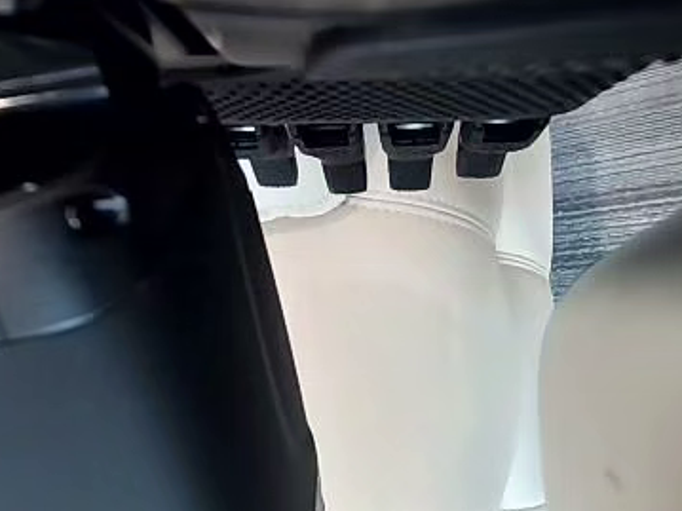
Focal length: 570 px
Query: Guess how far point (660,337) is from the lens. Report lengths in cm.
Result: Depth: 10.0 centimeters.
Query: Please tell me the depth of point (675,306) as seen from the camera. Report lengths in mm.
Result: 99 millimeters.
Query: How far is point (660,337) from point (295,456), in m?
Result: It's about 0.071 meters.
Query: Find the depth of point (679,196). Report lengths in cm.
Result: Looks like 58.9 centimeters.
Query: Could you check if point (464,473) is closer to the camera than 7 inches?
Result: no
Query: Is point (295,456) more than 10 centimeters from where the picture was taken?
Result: no
